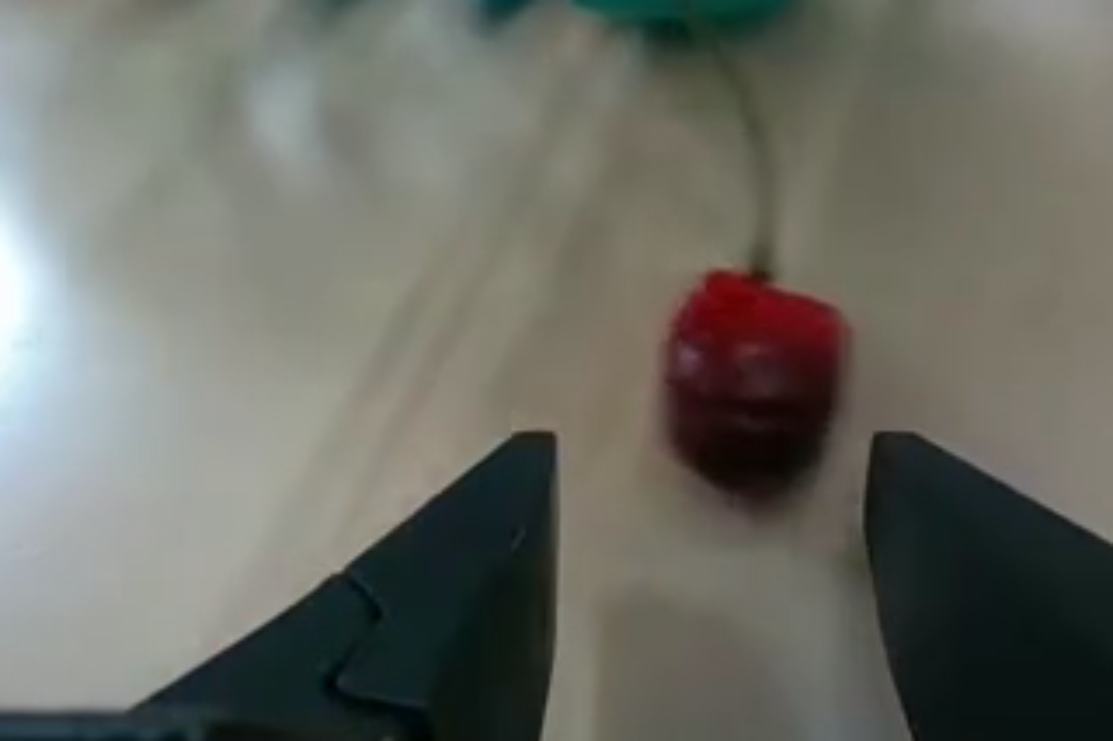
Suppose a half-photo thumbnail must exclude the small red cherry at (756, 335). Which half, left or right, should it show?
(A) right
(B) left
(B) left
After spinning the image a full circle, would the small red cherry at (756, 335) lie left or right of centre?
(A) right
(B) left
(A) right
